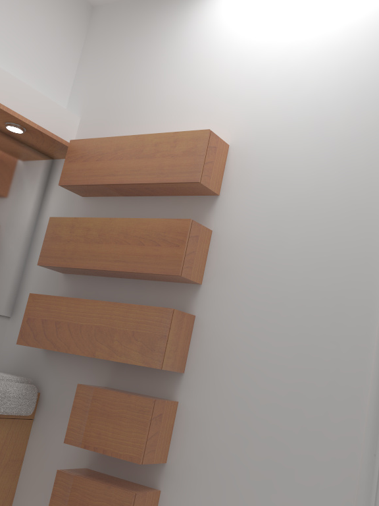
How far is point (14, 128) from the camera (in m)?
2.83
